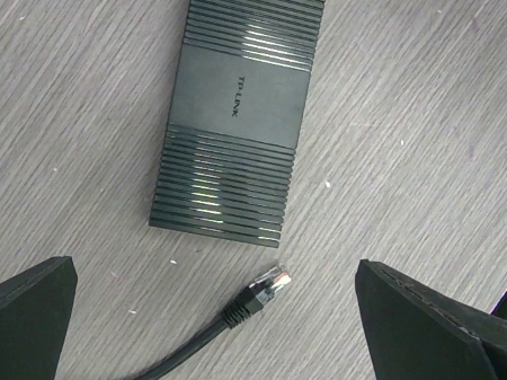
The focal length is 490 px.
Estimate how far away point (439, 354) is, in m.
0.09
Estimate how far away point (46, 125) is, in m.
0.25
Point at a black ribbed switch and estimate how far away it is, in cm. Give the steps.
Pixel: (254, 16)
Endpoints: (176, 82), (303, 106)
Apparent span = sqrt((303 - 176)^2 + (106 - 82)^2) = 129 px
Actual span ≈ 6.3 cm
Depth = focal length * actual span / apparent span = 490 * 6.3 / 129 = 23.9 cm
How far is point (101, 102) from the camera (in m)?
0.25
